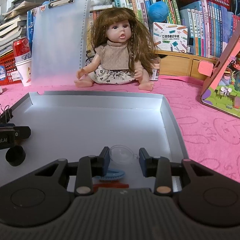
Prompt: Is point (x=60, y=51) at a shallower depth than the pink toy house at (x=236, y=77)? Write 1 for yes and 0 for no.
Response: 0

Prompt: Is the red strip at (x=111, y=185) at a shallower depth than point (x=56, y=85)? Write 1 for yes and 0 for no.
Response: 1

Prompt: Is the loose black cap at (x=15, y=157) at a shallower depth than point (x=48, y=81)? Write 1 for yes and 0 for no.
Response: 1

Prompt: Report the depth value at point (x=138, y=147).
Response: 18.7 cm

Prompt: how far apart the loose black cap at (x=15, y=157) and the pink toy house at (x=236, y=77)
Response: 44.4 cm

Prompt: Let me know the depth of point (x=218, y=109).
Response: 26.6 cm

